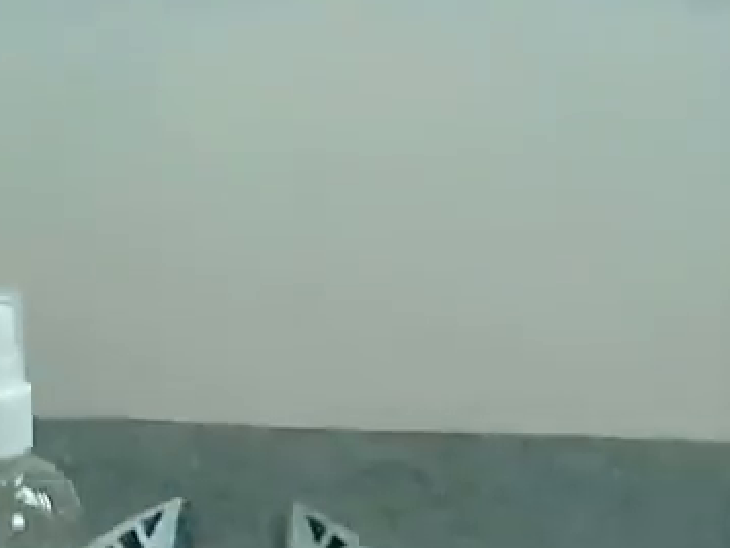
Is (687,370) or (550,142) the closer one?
(550,142)

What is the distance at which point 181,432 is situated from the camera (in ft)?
1.384

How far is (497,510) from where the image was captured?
1.269 feet

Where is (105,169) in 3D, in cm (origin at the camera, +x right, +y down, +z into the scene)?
(-10.8, -4.4, 38.4)

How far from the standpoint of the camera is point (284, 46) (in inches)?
14.42

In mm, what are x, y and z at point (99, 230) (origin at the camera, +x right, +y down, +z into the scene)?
(-115, -19, 394)

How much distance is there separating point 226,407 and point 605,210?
0.189m

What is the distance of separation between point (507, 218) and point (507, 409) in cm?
9.5

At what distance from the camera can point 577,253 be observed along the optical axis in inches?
16.03

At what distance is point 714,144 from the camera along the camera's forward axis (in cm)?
38.7

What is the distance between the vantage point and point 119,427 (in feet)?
1.377

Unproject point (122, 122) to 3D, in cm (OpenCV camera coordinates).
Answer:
(-9.9, -6.2, 37.6)

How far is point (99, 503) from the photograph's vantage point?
36.9 centimetres

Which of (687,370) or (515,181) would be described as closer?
(515,181)

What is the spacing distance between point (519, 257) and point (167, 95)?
0.163 m

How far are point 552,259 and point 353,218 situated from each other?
0.087 meters

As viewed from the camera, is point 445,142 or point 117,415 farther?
point 117,415

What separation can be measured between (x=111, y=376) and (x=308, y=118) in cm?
15.1

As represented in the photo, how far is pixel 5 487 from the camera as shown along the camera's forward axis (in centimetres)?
21.2

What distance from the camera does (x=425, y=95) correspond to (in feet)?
1.234

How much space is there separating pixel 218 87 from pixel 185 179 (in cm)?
4.1
